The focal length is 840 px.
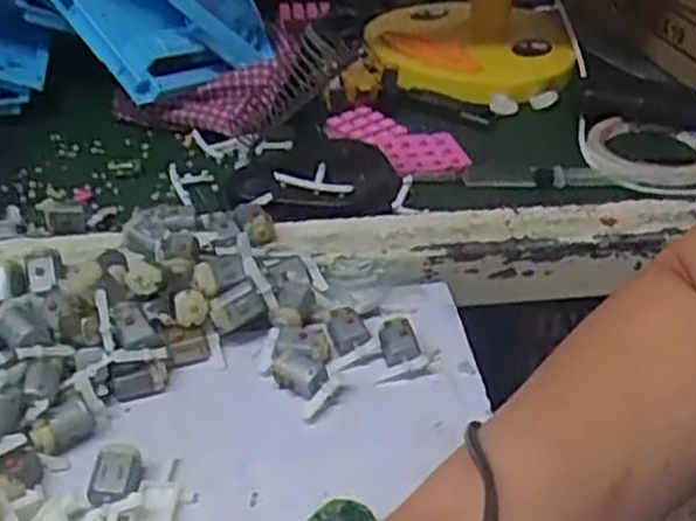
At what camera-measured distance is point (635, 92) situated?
0.683 meters

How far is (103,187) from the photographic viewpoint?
1.975 ft

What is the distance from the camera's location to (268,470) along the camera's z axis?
0.400m

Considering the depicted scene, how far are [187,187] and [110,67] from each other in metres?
0.130

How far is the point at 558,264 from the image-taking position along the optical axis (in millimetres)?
539

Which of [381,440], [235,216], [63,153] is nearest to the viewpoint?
[381,440]

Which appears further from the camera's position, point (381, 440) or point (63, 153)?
point (63, 153)

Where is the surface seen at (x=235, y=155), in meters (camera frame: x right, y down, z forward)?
(-0.084, -0.079, 0.634)

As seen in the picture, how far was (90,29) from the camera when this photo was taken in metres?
0.631

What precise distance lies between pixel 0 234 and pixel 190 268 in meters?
0.145

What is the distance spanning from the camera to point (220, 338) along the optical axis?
46.8 cm

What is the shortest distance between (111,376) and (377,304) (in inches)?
6.08

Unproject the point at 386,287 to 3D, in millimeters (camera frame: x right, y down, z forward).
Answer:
(23, 17, 509)

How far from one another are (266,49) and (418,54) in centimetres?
13.3

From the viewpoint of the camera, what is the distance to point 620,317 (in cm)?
35.6

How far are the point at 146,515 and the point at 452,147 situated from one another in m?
0.369

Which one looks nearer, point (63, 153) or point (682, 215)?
point (682, 215)

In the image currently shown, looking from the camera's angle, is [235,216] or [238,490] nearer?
[238,490]

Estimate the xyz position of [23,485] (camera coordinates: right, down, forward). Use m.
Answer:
(-0.142, 0.099, 0.372)

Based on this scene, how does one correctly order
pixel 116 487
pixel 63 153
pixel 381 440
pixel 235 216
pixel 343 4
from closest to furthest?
pixel 116 487, pixel 381 440, pixel 235 216, pixel 63 153, pixel 343 4

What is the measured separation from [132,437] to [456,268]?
0.223m

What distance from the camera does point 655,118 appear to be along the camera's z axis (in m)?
0.685

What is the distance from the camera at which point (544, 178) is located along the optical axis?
0.603m
